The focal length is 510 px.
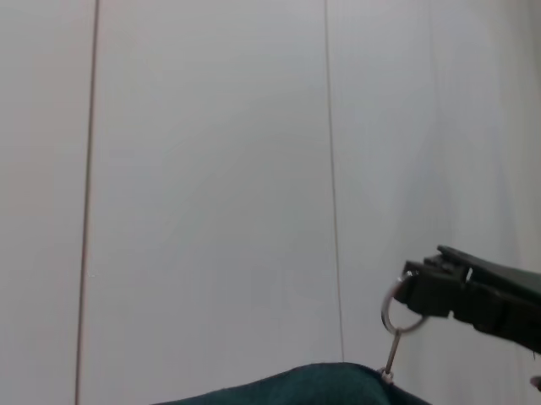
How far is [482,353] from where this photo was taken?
101.1cm

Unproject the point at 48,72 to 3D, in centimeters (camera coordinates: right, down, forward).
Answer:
(-19.1, -11.7, 45.9)

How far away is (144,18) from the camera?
546mm

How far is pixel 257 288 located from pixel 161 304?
135mm

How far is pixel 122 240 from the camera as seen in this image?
1.589 feet

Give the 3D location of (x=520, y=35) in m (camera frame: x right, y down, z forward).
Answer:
(0.761, -0.509, 1.550)

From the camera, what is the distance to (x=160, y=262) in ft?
1.677

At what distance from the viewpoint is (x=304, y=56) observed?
74.5 centimetres

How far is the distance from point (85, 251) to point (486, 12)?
1.287 m

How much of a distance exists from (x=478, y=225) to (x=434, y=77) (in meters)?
0.326

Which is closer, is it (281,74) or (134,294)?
(134,294)

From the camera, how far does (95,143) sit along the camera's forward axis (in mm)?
481

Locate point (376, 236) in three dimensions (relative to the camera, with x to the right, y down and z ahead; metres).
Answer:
(0.175, 0.050, 0.807)

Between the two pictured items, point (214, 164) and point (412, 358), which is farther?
point (412, 358)

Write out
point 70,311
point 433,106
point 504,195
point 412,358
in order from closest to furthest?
point 70,311, point 412,358, point 433,106, point 504,195

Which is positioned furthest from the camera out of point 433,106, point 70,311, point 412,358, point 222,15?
point 433,106

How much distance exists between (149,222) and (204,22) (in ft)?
0.846

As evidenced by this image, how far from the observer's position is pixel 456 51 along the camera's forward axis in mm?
1165

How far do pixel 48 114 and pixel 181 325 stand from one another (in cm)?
23.5

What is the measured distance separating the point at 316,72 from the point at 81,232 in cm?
44.3

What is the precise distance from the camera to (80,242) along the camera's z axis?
0.454m

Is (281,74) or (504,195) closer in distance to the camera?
(281,74)

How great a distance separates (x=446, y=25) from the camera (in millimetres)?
1143
